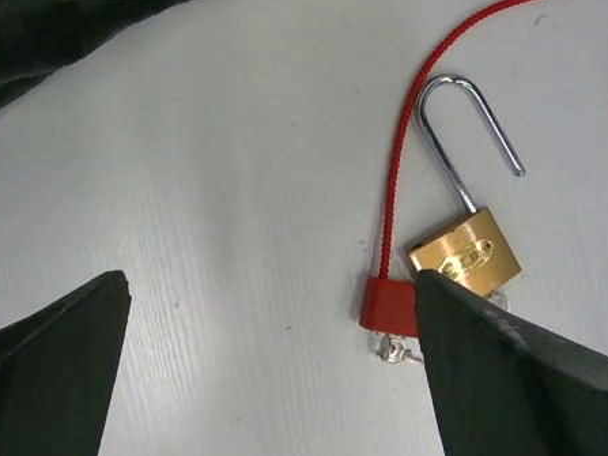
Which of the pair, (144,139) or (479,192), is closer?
(144,139)

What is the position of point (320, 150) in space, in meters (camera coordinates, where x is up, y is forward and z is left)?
(0.047, 0.319, -0.009)

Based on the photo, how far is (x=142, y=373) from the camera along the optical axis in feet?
1.027

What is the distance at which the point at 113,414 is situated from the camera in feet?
1.025

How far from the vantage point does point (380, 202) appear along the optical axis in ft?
1.063

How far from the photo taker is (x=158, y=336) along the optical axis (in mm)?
313

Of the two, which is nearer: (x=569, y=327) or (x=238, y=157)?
(x=238, y=157)

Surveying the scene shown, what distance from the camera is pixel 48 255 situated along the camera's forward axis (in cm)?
30.3

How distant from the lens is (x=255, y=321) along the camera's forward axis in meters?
0.319

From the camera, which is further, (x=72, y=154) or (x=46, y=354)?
(x=72, y=154)

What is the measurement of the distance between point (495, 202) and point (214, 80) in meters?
0.187

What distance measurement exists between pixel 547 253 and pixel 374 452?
163 millimetres

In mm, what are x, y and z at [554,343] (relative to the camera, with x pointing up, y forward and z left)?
(-20, 95, -44)

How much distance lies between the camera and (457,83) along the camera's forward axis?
0.326 m

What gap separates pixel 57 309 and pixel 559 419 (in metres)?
0.095

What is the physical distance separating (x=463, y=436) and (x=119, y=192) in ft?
0.812

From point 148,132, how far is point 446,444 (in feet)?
0.800

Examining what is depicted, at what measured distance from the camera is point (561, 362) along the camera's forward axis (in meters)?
0.086

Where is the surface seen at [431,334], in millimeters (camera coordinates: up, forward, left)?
(-26, 134, -32)

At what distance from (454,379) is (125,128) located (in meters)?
0.249

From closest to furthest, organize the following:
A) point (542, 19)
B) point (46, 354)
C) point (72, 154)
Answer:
point (46, 354) → point (72, 154) → point (542, 19)

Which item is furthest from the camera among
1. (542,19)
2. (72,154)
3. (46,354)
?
(542,19)

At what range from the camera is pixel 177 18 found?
12.01 inches
